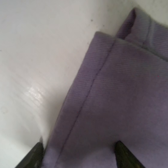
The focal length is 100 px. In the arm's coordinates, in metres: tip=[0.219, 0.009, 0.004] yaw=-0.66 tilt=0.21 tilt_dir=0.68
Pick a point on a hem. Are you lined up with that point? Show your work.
Hem: pixel (90, 81)
Spot straight below the gripper: (78, 145)
Gap right in the image ≈ 0.008 m
Gap up in the image ≈ 0.060 m
Image right, in the arm's axes = (cos(yaw), sin(yaw)) = (cos(-0.66), sin(-0.66)) = (0.790, -0.613)
Image up, in the arm's axes = (-sin(yaw), cos(yaw)) = (0.613, 0.790)
Move = gap right × image right + gap up × image up = 0.008 × (0.790, -0.613) + 0.060 × (0.613, 0.790) = (0.043, 0.042) m
New position = tip + move = (0.219, 0.009) + (0.043, 0.042) = (0.262, 0.051) m
Length of the move = √(0.043² + 0.042²) = 0.060 m
Lined up (within 0.02 m)? 0.060 ≥ 0.02, so no
